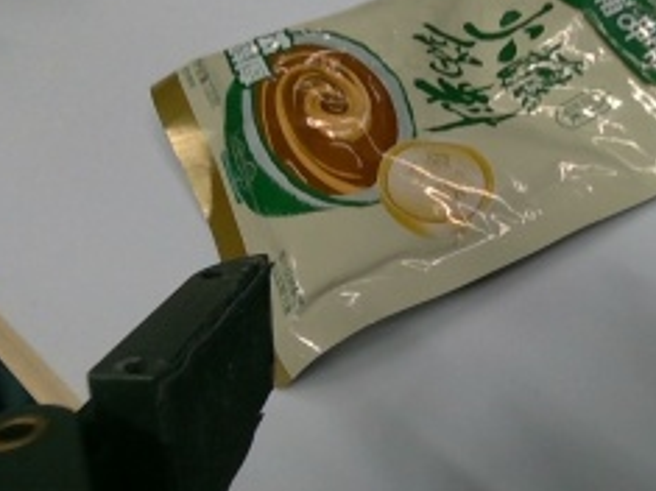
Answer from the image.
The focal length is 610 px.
camera to pixel (x=473, y=428) distance pls
Give it in inches. A rough figure will do.
5in.
Is pixel (x=414, y=193) more than 2.7in from where the picture was taken?
Yes.
Compute the depth of pixel (x=467, y=99) in camera coordinates. Give it in inches. A rough figure will do.
7in.
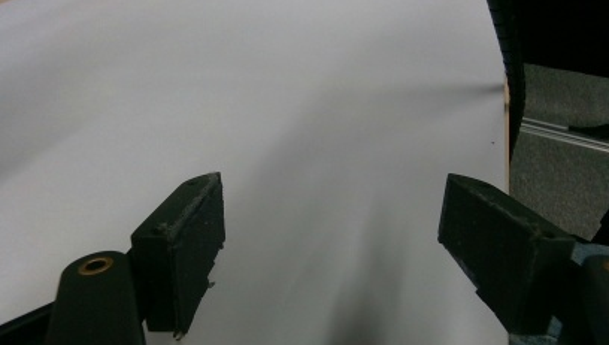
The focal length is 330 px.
camera to pixel (x=385, y=185) distance pls
Give it in inches. A rough figure will do.
7in.
Is pixel (x=399, y=142) more than 10in from where the picture was taken?
No.
Compute the depth of pixel (x=58, y=238) in camera coordinates. Give it in inches. A rough figure will do.
6in.
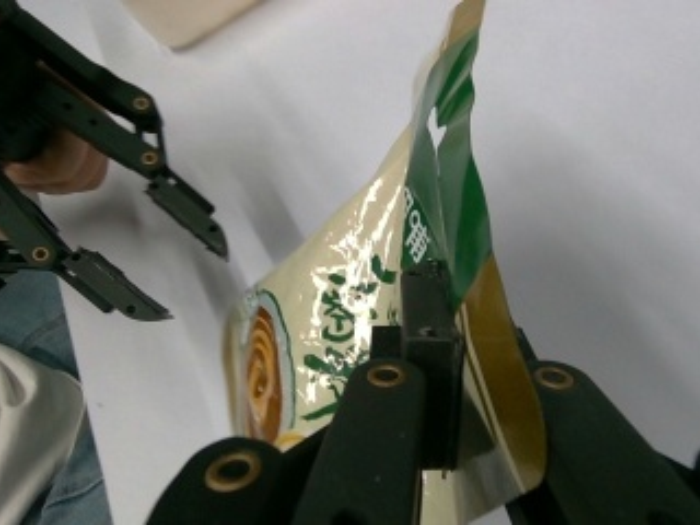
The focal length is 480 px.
camera to pixel (x=265, y=33) distance pls
Give it in inches. A rough figure will do.
14in.
Is pixel (x=585, y=397) more than 6.4in from where the picture was taken?
No.
Compute the depth of pixel (x=591, y=243) in camera coordinates. Give it in inches. A rough figure will do.
7in.
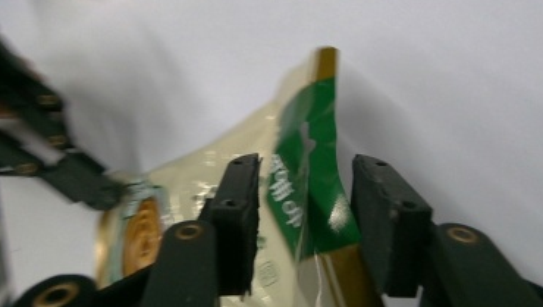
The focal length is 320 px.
camera to pixel (x=540, y=219) distance pls
Give it in inches. A rough figure will do.
5in.
Is pixel (x=529, y=8) more than 10in from where the picture was taken?
No.
Compute the depth of pixel (x=173, y=118) in camera coordinates. Give it in inches. A rough figure will do.
9in.
